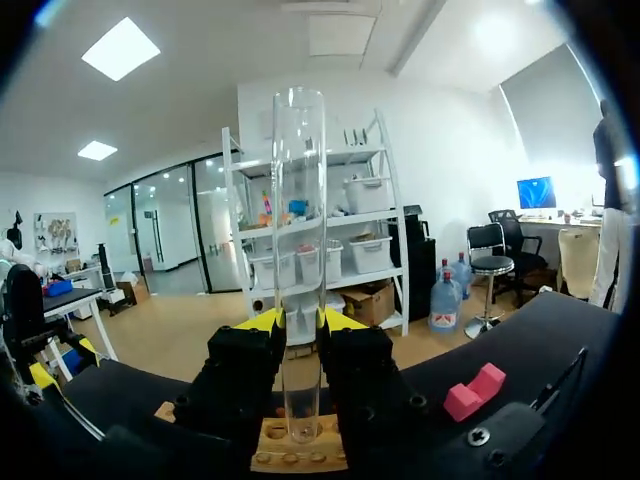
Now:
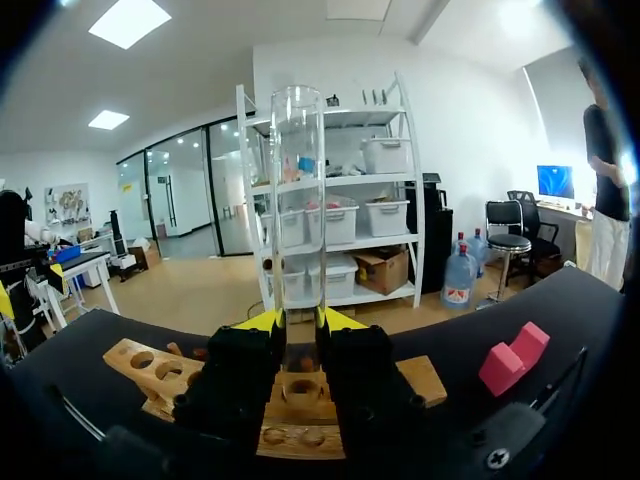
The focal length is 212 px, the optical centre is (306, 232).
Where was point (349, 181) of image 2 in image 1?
[332, 223]
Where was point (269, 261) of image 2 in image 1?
[259, 303]
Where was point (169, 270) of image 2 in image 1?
[158, 306]
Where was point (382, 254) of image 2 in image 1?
[368, 289]
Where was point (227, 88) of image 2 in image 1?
[212, 126]
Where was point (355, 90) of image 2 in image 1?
[336, 129]
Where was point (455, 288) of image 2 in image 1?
[442, 313]
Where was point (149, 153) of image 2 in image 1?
[136, 186]
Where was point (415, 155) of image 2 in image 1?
[396, 190]
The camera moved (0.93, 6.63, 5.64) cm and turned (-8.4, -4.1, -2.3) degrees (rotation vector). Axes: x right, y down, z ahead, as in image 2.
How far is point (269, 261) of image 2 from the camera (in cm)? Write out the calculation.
In image 1: (259, 303)
Lens distortion: small
Without the rotation = (259, 303) rotated by (8.4, 4.1, 2.3) degrees = (274, 268)
Parallax in y = 268 - 261 = 7 px, too small to triangulate
Depth ≈ 139.2 cm
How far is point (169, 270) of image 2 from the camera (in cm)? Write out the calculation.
In image 1: (158, 306)
Lens distortion: too large to triangulate
Depth ≈ 284.1 cm
